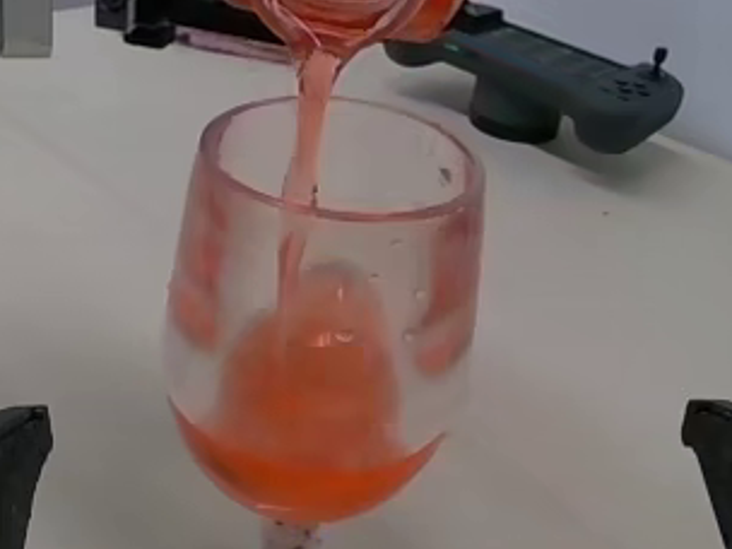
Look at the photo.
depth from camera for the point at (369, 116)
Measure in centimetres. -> 22.4 centimetres
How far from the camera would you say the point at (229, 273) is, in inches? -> 8.0 inches
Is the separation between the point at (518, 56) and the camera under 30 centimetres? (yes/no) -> No
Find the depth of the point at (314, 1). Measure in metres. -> 0.201 metres
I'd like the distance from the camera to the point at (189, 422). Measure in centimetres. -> 22.4 centimetres
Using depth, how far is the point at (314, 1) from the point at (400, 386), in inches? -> 3.4 inches
